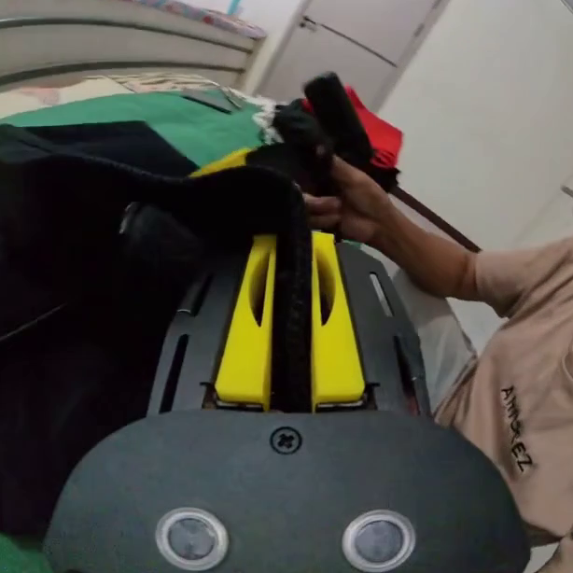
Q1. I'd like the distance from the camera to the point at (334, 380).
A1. 7.1 cm

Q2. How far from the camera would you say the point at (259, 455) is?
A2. 5.0 cm

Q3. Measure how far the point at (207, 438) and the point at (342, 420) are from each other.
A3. 3.0 cm

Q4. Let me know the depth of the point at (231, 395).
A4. 6.8 cm

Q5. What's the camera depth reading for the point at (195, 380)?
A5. 7.0 cm

